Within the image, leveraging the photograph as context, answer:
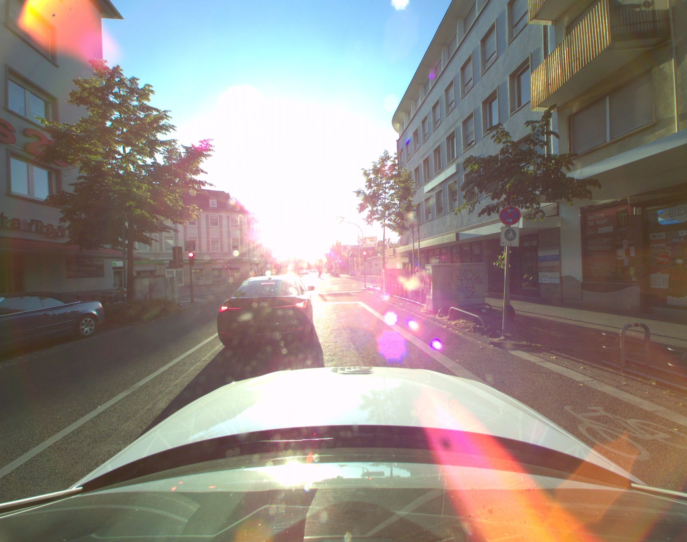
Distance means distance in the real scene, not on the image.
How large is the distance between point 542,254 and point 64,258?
20100mm

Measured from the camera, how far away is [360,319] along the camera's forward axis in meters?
8.01

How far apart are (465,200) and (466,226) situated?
894 cm

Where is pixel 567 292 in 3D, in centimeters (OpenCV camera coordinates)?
(781, 80, 919)

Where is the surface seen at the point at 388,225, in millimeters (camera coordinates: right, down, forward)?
(2534, -2735, 16134)

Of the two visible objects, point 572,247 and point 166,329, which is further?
point 572,247

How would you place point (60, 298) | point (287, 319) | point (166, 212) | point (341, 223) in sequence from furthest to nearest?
point (341, 223), point (166, 212), point (60, 298), point (287, 319)

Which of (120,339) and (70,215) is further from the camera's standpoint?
(70,215)

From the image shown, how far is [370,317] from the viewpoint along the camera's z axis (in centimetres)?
841

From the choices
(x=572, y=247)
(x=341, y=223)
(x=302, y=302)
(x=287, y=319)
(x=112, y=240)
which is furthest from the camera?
(x=341, y=223)

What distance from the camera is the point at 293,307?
4.81 m

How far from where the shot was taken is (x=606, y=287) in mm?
7959

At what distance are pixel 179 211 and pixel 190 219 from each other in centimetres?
56

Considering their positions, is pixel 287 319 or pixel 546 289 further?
pixel 546 289

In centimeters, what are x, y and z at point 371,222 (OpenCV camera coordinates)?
(144, -292, 1624)

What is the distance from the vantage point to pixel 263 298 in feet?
15.3

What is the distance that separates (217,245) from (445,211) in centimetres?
3469

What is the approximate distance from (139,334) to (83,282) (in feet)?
28.4

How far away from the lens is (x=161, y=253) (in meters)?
35.7

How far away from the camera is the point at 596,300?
27.1 ft

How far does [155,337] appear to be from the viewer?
22.0 feet

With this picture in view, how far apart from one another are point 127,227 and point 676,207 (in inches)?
687

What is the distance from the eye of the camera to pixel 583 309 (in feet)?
25.8
